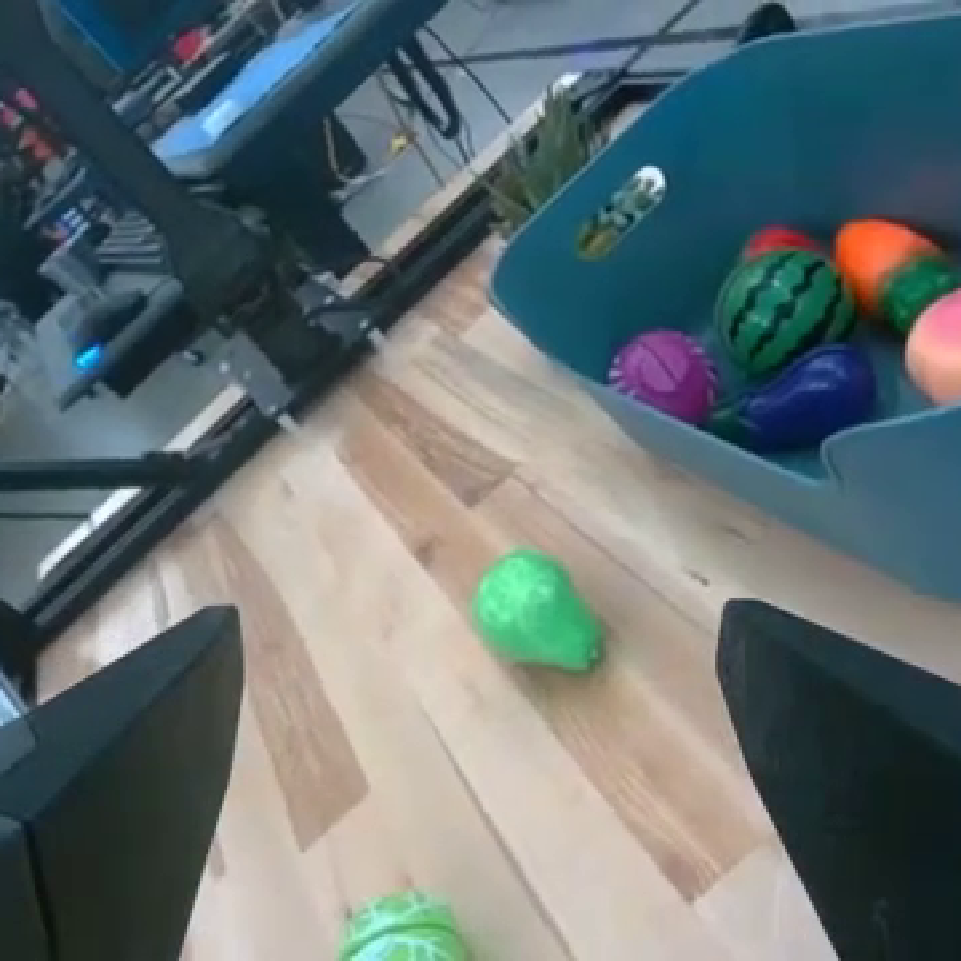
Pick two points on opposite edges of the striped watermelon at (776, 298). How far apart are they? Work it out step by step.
Real size ≈ 4.9 cm
Edge pixels: (756, 257), (802, 350)
Apparent size = √((802 − 756)² + (350 − 257)²) = 104 px
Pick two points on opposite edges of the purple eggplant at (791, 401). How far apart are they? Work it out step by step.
Real size ≈ 3.3 cm
Edge pixels: (779, 376), (813, 443)
Apparent size = √((813 − 779)² + (443 − 376)²) = 75 px
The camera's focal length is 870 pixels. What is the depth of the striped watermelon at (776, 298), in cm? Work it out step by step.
Depth = focal length × real size / apparent size = 870 × 4.9 / 104 = 41.0 cm
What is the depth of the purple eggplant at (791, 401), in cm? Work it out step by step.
Depth = focal length × real size / apparent size = 870 × 3.3 / 75 = 38.3 cm
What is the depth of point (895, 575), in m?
0.314
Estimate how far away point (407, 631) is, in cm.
48.0
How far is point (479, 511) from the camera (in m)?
0.512
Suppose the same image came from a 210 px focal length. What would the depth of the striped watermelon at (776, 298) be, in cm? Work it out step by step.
Depth = focal length × real size / apparent size = 210 × 4.9 / 104 = 9.9 cm
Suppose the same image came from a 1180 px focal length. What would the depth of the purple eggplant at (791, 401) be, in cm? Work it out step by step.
Depth = focal length × real size / apparent size = 1180 × 3.3 / 75 = 51.9 cm
